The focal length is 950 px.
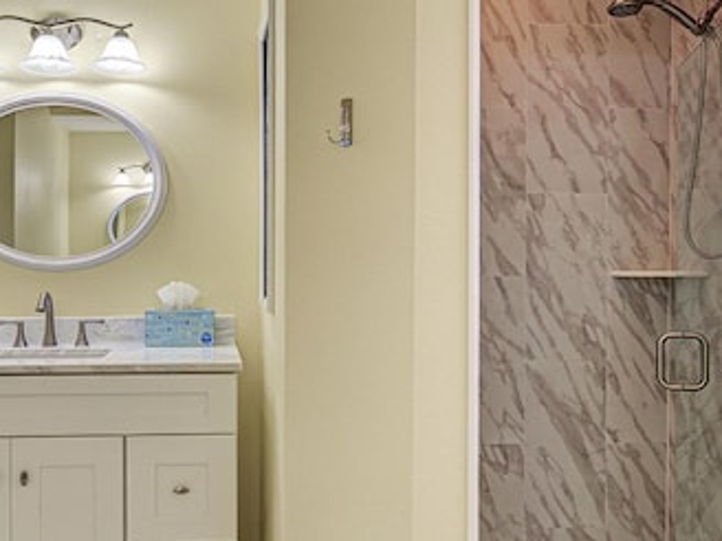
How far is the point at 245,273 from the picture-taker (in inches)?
133

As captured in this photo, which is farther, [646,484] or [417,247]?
[646,484]

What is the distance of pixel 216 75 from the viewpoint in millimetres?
3366

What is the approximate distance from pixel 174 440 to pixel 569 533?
1455mm

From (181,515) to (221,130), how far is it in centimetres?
138

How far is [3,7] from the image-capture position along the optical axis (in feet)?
10.8

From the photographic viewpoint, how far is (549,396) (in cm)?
328

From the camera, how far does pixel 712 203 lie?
256 centimetres

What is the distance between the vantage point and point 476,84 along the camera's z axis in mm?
2094

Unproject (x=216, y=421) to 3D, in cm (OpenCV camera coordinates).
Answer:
(-41, 43, 270)

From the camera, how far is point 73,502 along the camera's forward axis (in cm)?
264

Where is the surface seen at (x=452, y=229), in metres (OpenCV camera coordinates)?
(0.20, -0.09, 2.08)

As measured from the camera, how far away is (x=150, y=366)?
2.66 metres

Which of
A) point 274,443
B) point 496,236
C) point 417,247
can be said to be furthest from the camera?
point 496,236

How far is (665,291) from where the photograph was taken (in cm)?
327

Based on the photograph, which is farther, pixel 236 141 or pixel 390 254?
pixel 236 141

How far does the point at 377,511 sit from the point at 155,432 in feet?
2.77

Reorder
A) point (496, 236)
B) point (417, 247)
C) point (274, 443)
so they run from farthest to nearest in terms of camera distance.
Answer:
point (496, 236) > point (274, 443) > point (417, 247)

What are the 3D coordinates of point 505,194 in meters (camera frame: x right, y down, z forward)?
(0.49, -0.26, 3.26)

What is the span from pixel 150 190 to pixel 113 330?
51 cm

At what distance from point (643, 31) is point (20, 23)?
2.15 m

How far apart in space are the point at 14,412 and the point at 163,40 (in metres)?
1.42

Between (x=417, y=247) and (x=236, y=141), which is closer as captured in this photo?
(x=417, y=247)
